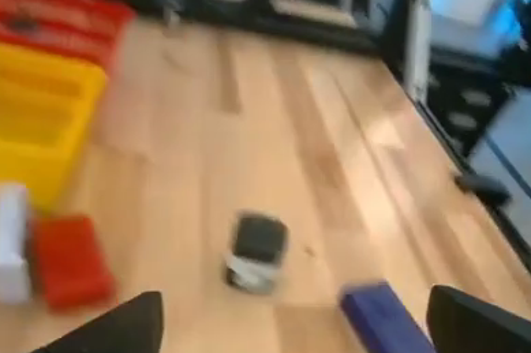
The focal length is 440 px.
In the tool frame, the yellow tray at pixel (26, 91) is offset from the fingertips by 187 mm to the left, 39 mm up and 248 mm forward.
The side offset from the fingertips to the red block at pixel (74, 275) works out to 113 mm to the left.
Relative to the gripper, the blue block at pixel (399, 346) is on the right.
In the end effector frame, the vertical misalignment between the approach axis and the blue block at pixel (399, 346) is 100 mm down.
Counting only the direction the gripper points, the blue block at pixel (399, 346) is ahead of the jaw tips by 125 mm.
